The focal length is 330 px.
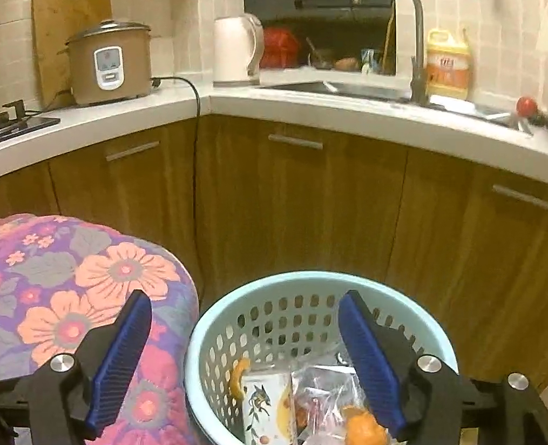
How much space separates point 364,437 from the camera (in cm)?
31.0

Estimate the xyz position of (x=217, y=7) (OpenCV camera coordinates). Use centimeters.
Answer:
(-22.0, -90.2, 117.4)

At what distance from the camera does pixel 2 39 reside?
69.7 centimetres

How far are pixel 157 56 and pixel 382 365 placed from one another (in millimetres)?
1467

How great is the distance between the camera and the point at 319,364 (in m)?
0.440

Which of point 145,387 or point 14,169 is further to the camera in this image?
point 14,169

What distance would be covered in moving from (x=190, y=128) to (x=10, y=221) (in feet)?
1.656

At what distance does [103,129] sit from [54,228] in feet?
0.991

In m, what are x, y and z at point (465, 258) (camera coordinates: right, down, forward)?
(0.383, 0.072, 0.582)

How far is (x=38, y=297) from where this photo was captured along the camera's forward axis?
273 millimetres

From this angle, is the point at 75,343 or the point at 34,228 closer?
the point at 75,343

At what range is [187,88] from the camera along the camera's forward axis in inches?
37.66

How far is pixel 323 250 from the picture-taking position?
2.627ft

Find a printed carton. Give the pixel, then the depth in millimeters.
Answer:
(268, 416), 338 millimeters

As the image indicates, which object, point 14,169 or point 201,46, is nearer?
point 14,169

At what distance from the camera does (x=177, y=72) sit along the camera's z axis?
1.323 m

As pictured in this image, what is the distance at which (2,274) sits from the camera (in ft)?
0.984

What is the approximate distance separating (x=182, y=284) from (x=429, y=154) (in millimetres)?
481
